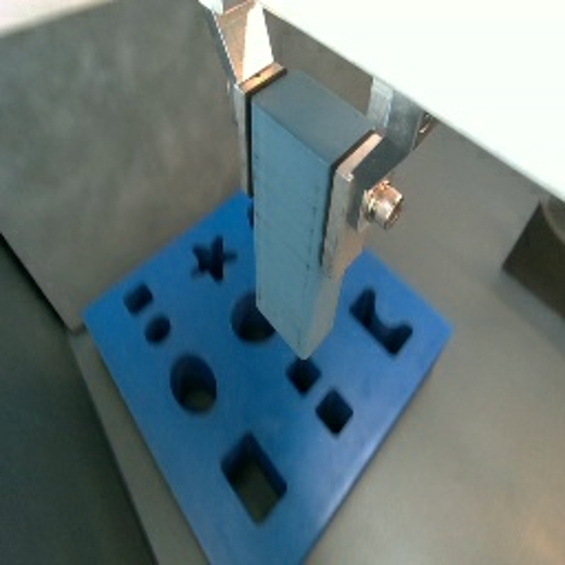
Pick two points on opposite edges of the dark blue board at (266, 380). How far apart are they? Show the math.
Real size ~ 22.6 cm
Endpoints: (148, 261), (358, 472)
Size in pixels = sqrt((358 - 148)**2 + (472 - 261)**2) = 298 px
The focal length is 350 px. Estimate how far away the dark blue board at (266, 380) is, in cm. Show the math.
Distance from the camera = focal length * real size / size in pixels = 350 * 22.6 / 298 = 26.5 cm
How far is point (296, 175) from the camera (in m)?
0.121
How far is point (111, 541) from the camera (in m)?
0.224
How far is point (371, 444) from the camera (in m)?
0.245
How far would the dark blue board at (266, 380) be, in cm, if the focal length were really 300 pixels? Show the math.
Distance from the camera = focal length * real size / size in pixels = 300 * 22.6 / 298 = 22.8 cm
